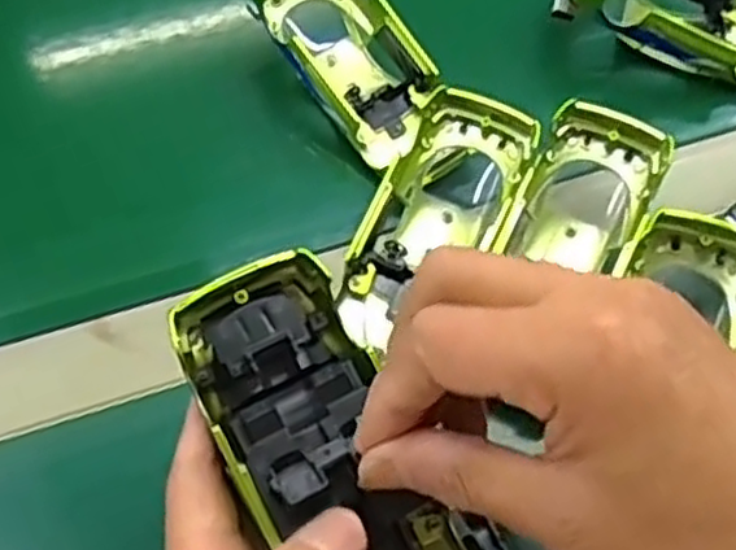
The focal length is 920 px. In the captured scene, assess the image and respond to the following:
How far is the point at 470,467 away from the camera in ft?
0.799

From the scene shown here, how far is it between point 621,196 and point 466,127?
2.93 inches

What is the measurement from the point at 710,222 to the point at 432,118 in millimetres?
125

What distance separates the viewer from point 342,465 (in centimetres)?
26.7

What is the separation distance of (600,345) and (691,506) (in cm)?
4.3

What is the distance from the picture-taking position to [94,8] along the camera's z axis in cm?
67.6

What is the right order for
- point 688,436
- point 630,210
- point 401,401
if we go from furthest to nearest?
point 630,210, point 401,401, point 688,436

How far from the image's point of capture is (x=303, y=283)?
0.295 metres

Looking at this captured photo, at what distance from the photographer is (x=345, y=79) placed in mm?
465

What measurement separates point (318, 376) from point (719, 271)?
19.4 cm

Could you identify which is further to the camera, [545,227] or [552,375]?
[545,227]

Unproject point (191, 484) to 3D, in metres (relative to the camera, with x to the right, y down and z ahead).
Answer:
(-0.051, 0.061, 0.268)

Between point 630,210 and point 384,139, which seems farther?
point 384,139

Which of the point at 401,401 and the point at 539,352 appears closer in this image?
the point at 539,352

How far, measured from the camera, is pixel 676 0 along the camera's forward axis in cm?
49.4

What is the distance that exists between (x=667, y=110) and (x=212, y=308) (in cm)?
30.8

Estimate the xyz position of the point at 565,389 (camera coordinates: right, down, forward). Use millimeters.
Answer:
(46, 27, 216)

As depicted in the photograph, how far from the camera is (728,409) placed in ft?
0.718

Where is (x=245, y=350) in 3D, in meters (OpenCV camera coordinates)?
(-0.037, 0.023, 0.278)

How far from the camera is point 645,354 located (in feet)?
0.696

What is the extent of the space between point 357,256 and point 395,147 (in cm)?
9.1

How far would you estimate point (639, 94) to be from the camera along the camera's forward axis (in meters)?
0.493

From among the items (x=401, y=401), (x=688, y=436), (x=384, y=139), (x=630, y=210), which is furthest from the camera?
(x=384, y=139)
